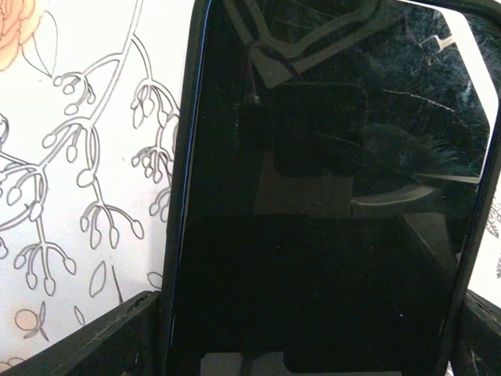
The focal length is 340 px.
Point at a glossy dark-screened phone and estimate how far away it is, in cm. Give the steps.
Position in the image: (351, 95)
Opposite edges: (173, 180), (491, 195)
Apparent size = sqrt((491 - 173)^2 + (195 - 180)^2) = 318 px
Physical size: about 8.5 cm
Depth = focal length * physical size / apparent size = 340 * 8.5 / 318 = 9.1 cm
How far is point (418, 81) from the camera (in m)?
0.085
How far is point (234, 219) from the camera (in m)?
0.090
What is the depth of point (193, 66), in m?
0.087
